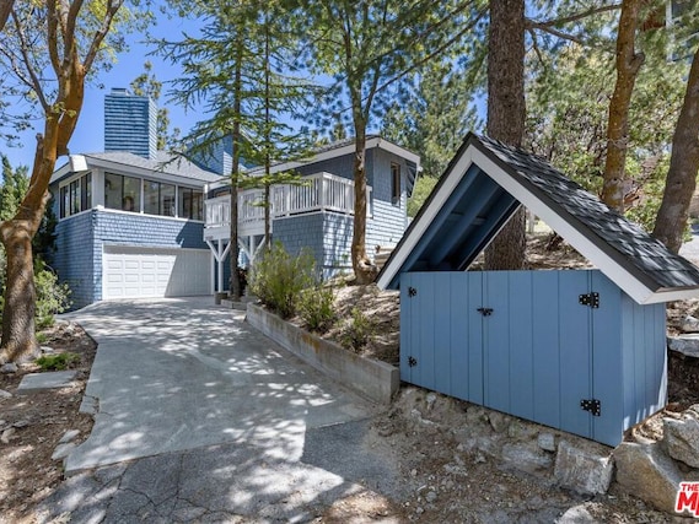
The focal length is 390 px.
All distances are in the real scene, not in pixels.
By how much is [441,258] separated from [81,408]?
4463mm

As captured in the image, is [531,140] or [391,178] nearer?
[531,140]

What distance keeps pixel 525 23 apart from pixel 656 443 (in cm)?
506

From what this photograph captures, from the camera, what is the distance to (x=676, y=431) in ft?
8.83

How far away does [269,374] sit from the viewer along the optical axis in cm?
576

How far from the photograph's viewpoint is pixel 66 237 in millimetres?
16466

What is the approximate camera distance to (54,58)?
643 centimetres

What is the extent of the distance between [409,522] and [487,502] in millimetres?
614

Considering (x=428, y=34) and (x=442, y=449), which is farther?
(x=428, y=34)

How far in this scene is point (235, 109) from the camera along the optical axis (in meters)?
11.3

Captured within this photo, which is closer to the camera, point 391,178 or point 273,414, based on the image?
point 273,414

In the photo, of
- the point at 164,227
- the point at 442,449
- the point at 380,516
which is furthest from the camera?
the point at 164,227

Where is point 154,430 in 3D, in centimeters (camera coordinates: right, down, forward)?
(-200, 172, 397)

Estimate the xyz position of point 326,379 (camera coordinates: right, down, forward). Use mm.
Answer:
(-336, 1673, 5544)

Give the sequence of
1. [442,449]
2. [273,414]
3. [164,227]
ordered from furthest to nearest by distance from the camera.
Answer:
[164,227], [273,414], [442,449]

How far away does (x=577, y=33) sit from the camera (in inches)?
288

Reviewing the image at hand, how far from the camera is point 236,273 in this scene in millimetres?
12767

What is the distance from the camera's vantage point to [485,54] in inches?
297

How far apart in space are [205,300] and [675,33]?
14.9 metres

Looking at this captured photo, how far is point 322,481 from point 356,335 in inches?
91.2

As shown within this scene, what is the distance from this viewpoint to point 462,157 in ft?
12.0

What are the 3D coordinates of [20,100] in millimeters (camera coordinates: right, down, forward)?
(-7000, -3442, 8174)

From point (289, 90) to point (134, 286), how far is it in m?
10.2
